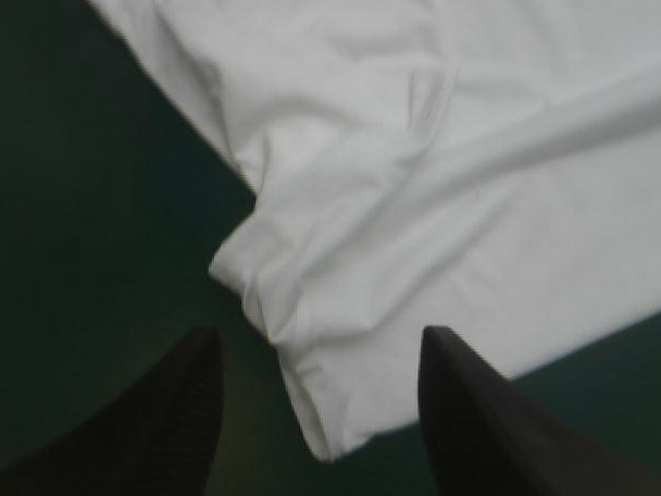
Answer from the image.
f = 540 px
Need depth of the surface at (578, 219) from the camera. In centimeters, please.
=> It's 29.1 centimeters away.
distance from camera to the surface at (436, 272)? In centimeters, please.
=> The depth is 29.4 centimeters.
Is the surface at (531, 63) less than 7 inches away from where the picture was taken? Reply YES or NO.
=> NO
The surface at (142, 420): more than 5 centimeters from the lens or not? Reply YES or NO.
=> YES
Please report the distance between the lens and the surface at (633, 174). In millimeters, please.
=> It's about 290 millimeters away.
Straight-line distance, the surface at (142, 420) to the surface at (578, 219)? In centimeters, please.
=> About 26.8 centimeters apart.
